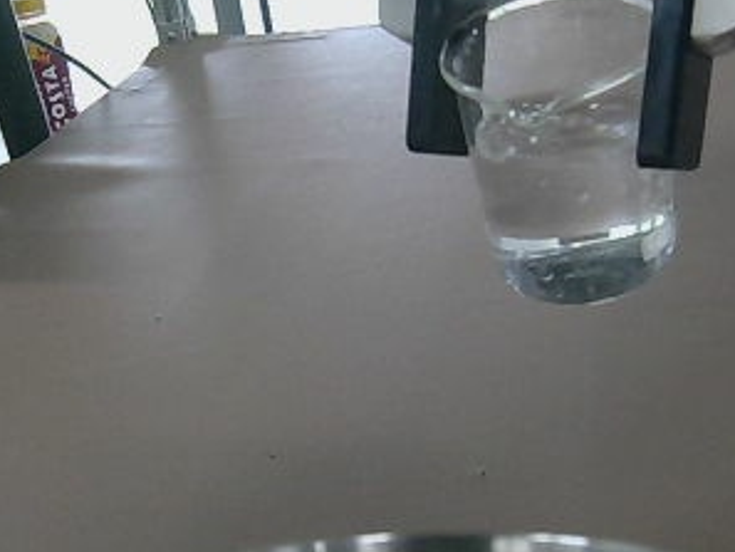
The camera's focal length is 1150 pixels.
[request] From where this photo was taken, how far away is the spot at pixel (515, 50)? (in centimetres) A rough figure will do.
[reply] roughly 25 cm
[request] Which of these two is further from the camera: the spot at pixel (82, 318), the spot at pixel (335, 451)?
[reply] the spot at pixel (82, 318)
[request] What's farther from the viewpoint: the spot at pixel (649, 372) or the spot at pixel (627, 120)?
[reply] the spot at pixel (649, 372)
[request] How far does the spot at pixel (167, 58) lie from the point of view of this shot? (in centimetres) A rough figure will do.
[reply] roughly 122 cm
[request] Would you say the spot at pixel (320, 399) sits under 100 cm away from the camera?
[reply] yes
[request] Estimate the true distance between the spot at pixel (515, 50) and the spot at pixel (649, 372). (in centimetres) A rough figure will do.
[reply] roughly 31 cm
